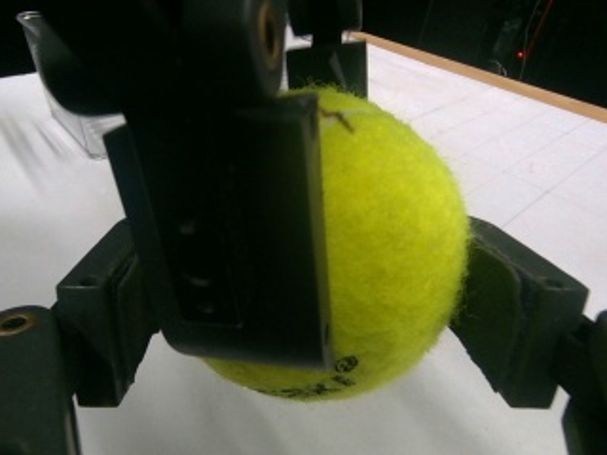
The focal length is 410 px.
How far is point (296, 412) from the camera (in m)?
0.150
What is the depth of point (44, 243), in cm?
21.2
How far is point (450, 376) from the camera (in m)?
0.163
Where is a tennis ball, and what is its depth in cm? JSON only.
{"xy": [393, 211], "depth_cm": 5.7}
